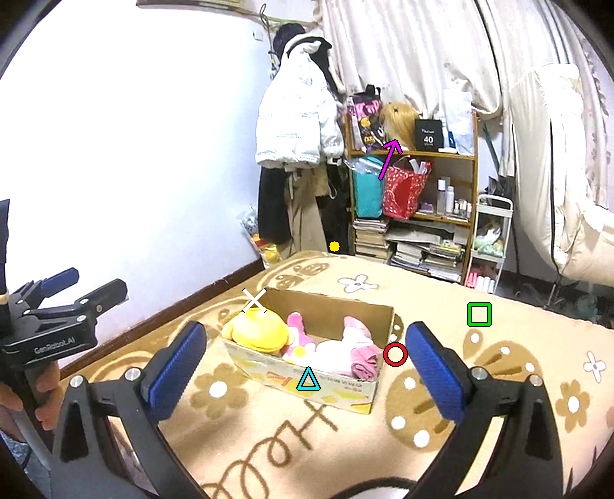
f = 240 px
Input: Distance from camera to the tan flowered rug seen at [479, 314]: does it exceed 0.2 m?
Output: Yes.
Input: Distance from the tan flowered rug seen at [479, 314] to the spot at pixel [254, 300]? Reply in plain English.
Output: Around 0.508 m.
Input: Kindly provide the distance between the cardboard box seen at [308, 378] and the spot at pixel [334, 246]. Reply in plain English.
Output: approx 1.196 m
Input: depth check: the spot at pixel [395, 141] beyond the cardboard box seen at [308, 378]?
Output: Yes.
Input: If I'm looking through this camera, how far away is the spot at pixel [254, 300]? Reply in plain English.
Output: About 0.421 m.
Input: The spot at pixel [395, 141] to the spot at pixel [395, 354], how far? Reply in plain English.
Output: It's about 1.100 m.
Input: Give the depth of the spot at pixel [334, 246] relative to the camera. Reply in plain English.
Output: About 1.455 m from the camera.
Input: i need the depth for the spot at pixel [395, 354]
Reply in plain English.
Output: I'd estimate 0.392 m.
